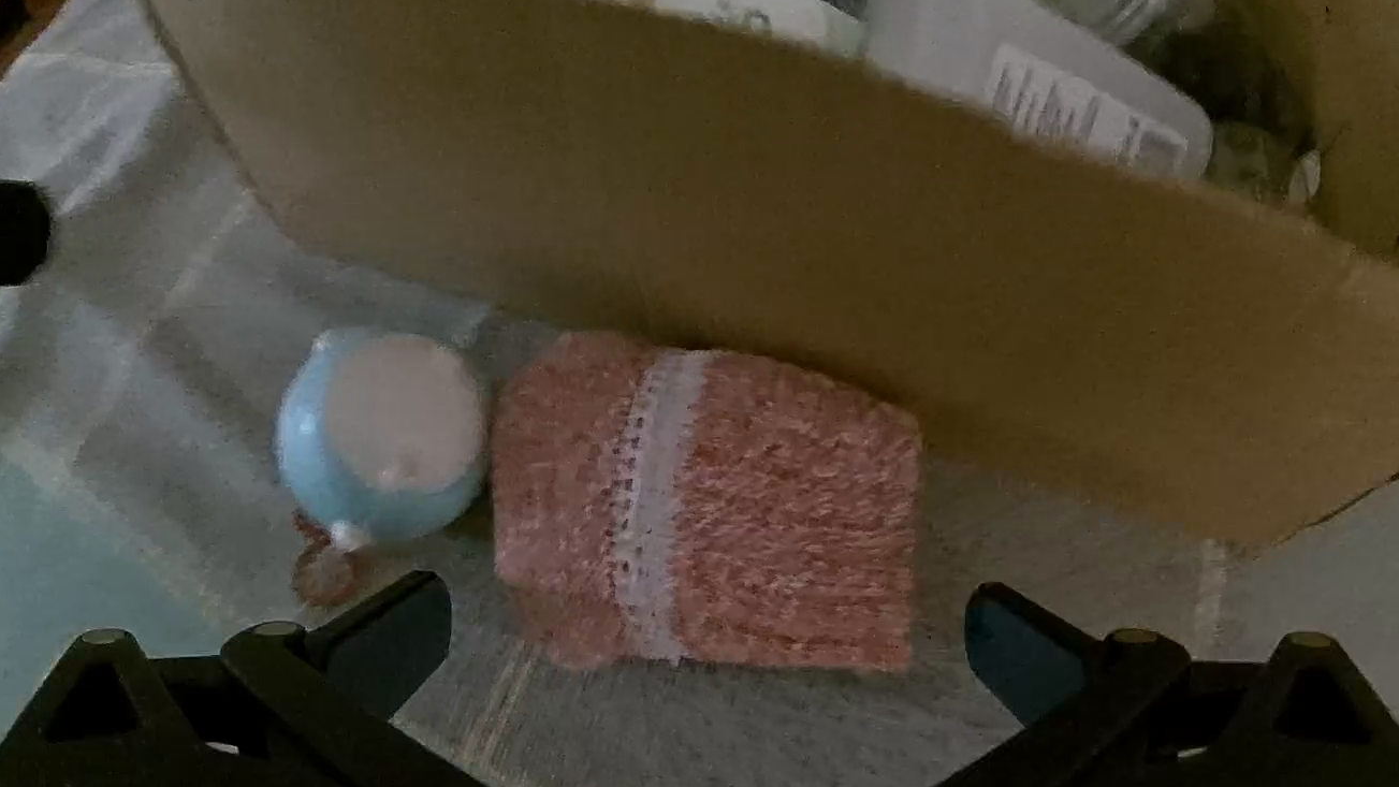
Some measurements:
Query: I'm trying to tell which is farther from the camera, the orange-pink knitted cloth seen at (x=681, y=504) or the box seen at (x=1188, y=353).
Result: The orange-pink knitted cloth
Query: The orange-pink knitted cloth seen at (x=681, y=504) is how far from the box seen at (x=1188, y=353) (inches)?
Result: About 3.6 inches
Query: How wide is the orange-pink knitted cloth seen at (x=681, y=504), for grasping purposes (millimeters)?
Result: About 79 millimeters
